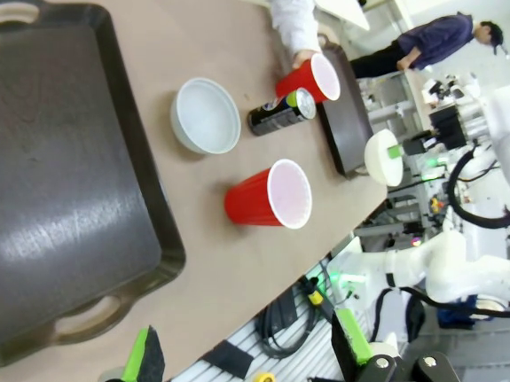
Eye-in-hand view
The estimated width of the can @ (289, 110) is 48 millimetres.
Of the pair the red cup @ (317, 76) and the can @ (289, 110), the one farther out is the red cup.
